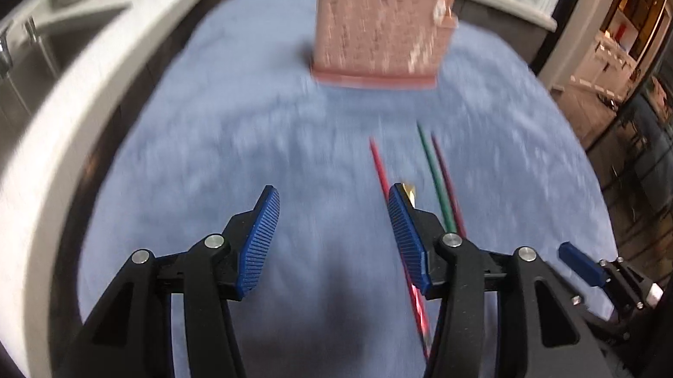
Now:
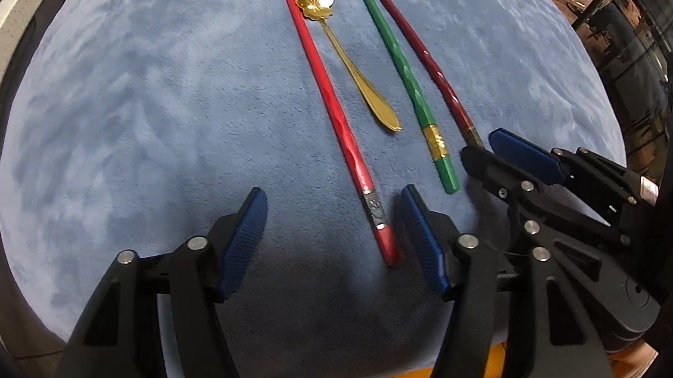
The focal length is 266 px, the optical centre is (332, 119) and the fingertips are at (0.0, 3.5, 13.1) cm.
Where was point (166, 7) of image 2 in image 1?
[284, 176]
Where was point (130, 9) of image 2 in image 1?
[247, 166]
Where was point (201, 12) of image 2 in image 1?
[317, 192]
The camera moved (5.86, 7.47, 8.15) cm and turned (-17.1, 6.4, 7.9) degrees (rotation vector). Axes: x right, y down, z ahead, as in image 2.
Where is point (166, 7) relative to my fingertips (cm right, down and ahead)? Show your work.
Match in image 1: (284, 176)
Lens distortion: too large to triangulate
Depth by eye ≈ 16.4 cm
Right of the camera ≈ -12.9 cm
Down from the camera ≈ -8.8 cm
Offset = (right, down, depth) - fingertips = (-12.9, -8.8, 16.4) - (0.0, 3.5, 13.1) = (-12.9, -12.3, 3.3) cm
Would closing now pinch that exact spot? no
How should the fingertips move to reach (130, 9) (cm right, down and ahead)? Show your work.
Match in image 1: (247, 166)
Lens distortion: too large to triangulate
Depth by eye ≈ 15.9 cm
Right of the camera ≈ -16.8 cm
Down from the camera ≈ -9.2 cm
Offset = (right, down, depth) - fingertips = (-16.8, -9.2, 15.9) - (0.0, 3.5, 13.1) = (-16.8, -12.7, 2.8) cm
Would closing now pinch that exact spot? no
